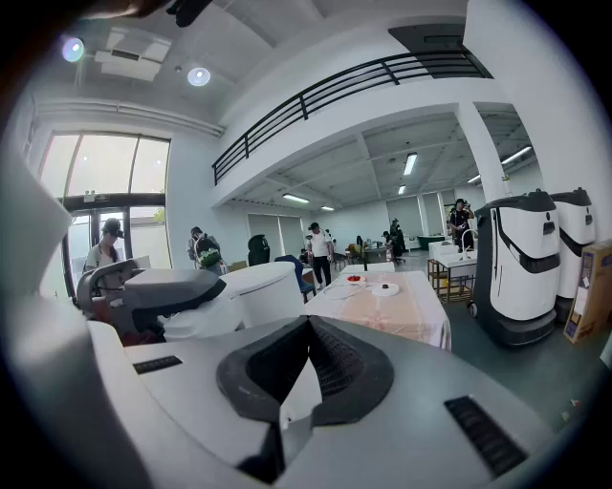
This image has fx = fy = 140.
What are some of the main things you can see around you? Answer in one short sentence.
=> I can see a covered table, several people, tall white and black machines, a cardboard box, glass doors, ceiling lights and an upper level with a railing.
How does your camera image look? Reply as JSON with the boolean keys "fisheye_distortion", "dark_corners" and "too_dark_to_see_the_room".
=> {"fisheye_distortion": true, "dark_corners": true, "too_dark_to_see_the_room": false}
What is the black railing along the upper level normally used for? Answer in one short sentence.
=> It is normally used to keep people from falling off the upper level.
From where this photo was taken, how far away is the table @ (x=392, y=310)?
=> about 53 cm
